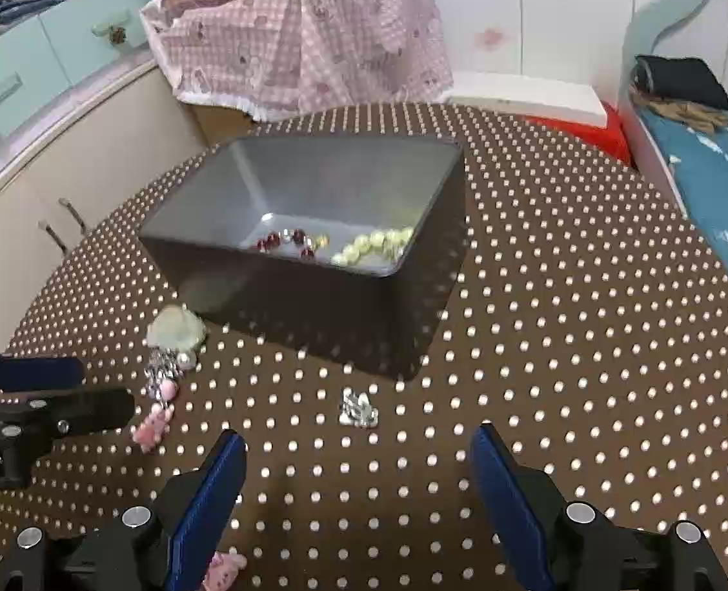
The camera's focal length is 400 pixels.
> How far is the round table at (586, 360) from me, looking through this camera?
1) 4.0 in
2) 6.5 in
2) 6.5 in
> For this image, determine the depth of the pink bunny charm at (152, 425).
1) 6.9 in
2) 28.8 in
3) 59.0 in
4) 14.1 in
1) 6.9 in
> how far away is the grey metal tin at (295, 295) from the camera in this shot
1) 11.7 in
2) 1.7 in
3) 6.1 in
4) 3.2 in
3) 6.1 in
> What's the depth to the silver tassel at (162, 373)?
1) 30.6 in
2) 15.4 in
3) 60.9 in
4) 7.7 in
4) 7.7 in
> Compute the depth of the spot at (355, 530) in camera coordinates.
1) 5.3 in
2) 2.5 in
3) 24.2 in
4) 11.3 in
1) 5.3 in
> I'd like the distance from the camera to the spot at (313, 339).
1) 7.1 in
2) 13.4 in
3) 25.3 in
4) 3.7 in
1) 7.1 in
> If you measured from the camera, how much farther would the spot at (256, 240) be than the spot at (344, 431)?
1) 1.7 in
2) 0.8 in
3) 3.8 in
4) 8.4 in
3) 3.8 in
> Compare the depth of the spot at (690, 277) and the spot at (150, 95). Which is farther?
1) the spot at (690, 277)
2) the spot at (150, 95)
2) the spot at (150, 95)
